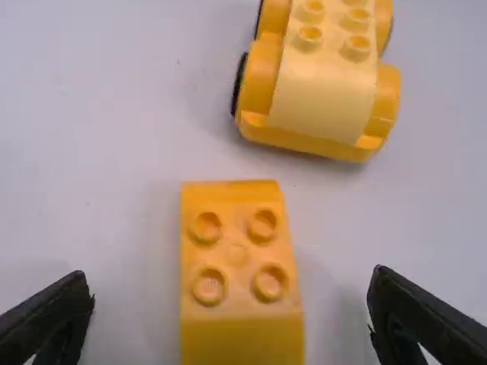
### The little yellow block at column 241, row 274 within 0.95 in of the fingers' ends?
Yes

